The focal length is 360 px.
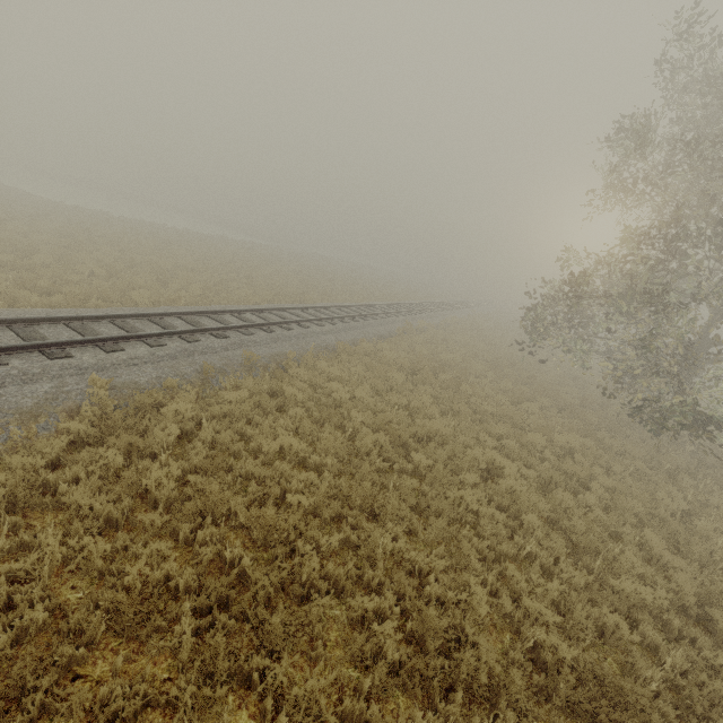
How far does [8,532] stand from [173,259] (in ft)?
70.4

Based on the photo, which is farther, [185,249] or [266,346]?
[185,249]

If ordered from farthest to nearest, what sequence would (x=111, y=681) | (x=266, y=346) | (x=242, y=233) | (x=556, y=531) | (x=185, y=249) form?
(x=242, y=233), (x=185, y=249), (x=266, y=346), (x=556, y=531), (x=111, y=681)

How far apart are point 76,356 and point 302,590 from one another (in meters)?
7.14

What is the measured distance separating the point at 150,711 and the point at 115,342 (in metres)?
7.85

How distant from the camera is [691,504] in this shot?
32.7 ft

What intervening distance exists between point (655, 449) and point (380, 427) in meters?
11.5

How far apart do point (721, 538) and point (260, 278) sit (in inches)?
949

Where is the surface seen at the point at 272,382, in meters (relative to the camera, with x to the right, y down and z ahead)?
(-2.54, 0.60, 10.36)

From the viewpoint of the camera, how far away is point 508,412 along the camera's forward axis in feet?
43.3

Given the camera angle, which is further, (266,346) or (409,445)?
(266,346)

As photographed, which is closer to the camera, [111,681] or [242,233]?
[111,681]

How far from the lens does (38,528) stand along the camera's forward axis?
14.8ft

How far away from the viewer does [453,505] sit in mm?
7465

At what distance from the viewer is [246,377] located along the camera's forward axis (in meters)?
10.1

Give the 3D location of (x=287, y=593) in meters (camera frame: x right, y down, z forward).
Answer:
(-1.03, 3.24, 5.05)

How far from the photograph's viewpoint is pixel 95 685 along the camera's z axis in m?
3.63

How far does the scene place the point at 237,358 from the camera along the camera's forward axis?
35.1 ft

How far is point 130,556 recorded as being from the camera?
4.87 meters

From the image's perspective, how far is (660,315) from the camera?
11.4 meters

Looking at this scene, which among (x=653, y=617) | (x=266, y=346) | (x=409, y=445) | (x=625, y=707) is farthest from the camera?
(x=266, y=346)

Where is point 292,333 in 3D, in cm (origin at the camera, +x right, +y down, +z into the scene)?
(-269, -107, 1399)

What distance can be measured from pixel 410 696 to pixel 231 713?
198cm
